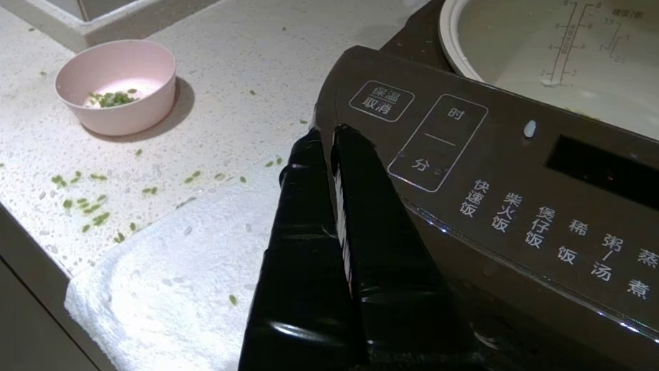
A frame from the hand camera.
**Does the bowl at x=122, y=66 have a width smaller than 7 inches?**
Yep.

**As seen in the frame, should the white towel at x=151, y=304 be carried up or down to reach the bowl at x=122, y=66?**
Up.

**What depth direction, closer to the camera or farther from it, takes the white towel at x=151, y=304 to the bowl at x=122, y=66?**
Farther.

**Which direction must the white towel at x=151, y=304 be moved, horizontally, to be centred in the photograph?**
Right.

